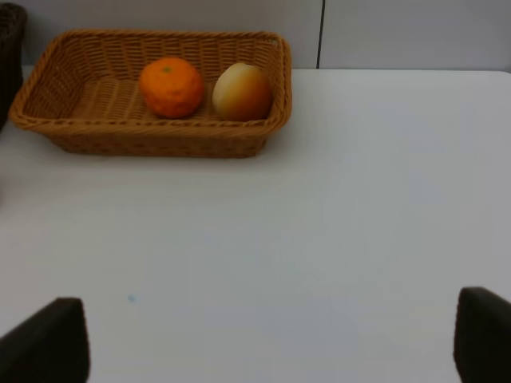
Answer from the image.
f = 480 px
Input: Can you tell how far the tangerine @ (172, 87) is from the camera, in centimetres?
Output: Around 55.6 centimetres.
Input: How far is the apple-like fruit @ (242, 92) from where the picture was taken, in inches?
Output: That's 20.7 inches.
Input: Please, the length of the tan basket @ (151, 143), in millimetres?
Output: Roughly 301 millimetres.
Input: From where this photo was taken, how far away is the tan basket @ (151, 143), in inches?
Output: The tan basket @ (151, 143) sits about 20.8 inches away.
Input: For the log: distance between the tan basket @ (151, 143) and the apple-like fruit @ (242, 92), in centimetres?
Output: The distance is about 11.4 centimetres.
